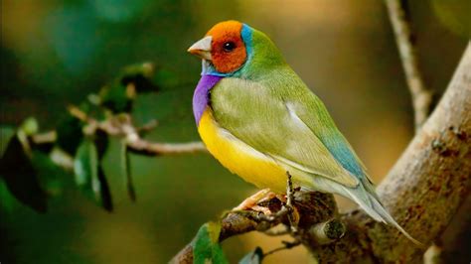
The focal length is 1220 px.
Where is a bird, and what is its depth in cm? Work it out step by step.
Pixel: (273, 121)
Endpoints: (194, 44), (418, 244)
Size in the image = sqrt((418 - 194)^2 + (244 - 44)^2) = 300 px
Physical size: about 13.0 cm
Distance from the camera = focal length * physical size / size in the image = 1220 * 13.0 / 300 = 52.9 cm
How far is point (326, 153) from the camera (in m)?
0.506
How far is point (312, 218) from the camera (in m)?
0.554
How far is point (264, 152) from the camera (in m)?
0.518
